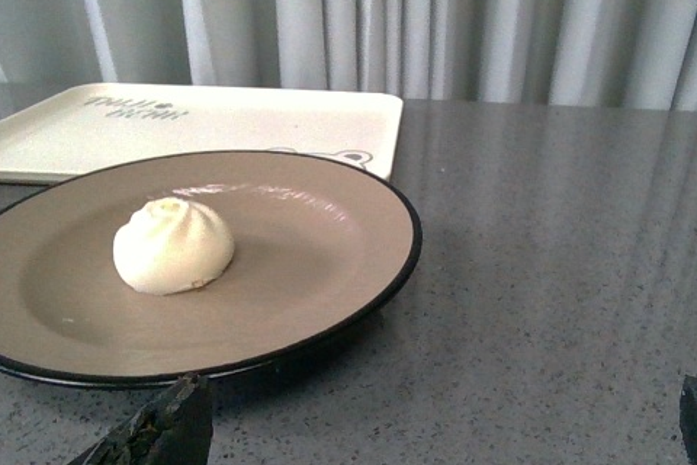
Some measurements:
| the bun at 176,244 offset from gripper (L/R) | 4.3 in left. |
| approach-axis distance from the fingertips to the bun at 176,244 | 6.5 in. |
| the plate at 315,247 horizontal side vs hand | Left. |
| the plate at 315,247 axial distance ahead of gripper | 8.1 in. |
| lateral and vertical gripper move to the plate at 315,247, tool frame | 1.9 in left; 3.3 in down. |
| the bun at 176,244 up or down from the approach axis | Down. |
